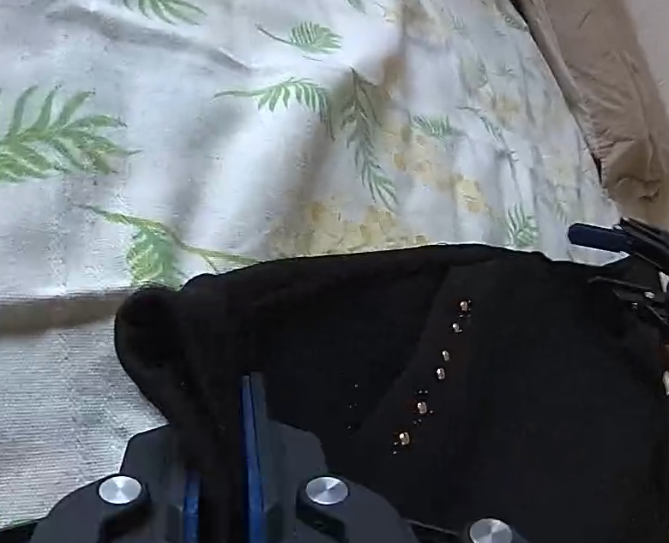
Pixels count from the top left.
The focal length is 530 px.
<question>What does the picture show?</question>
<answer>A gripper holds the edge of a black cloth item with small shiny studs, lying on a white fabric printed with green leaves, with another gripper at the right.</answer>
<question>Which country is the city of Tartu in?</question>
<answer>Estonia</answer>
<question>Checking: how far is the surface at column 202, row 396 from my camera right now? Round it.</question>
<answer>0.10 meters</answer>
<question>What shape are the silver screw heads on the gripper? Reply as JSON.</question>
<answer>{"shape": "round"}</answer>
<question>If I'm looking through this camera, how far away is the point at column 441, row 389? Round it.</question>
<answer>0.18 meters</answer>
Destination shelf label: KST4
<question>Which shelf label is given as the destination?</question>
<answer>KST4</answer>
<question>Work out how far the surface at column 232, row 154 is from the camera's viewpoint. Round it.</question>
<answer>0.16 meters</answer>
